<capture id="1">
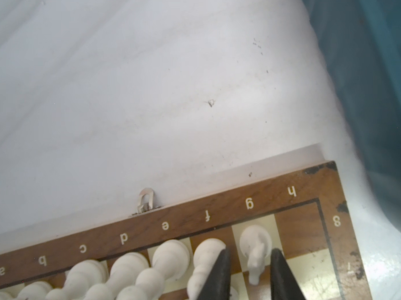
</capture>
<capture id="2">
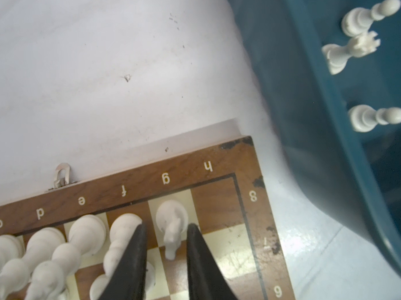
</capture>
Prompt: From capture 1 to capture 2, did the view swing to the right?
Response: yes

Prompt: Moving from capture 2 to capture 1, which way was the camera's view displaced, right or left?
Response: left

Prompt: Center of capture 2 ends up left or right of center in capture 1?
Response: right

